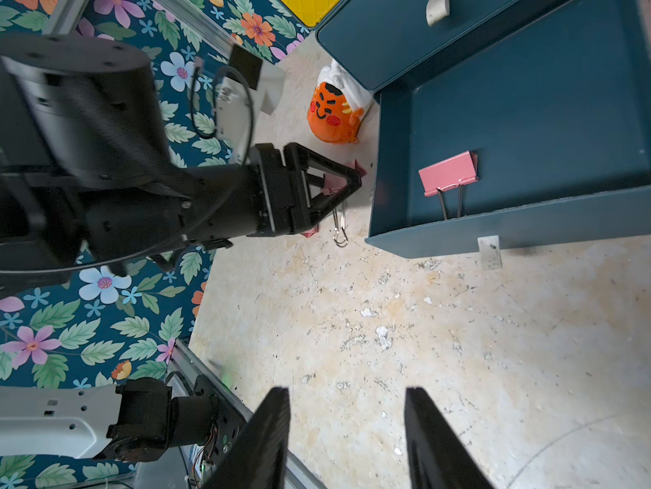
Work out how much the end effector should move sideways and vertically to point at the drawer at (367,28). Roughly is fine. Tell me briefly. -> 2 centimeters right and 13 centimeters up to line up with the drawer at (367,28).
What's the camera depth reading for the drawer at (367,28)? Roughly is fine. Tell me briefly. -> The camera is 21 centimeters from the drawer at (367,28).
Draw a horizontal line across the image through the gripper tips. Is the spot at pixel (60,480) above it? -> No.
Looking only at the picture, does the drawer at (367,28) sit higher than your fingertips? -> Yes.
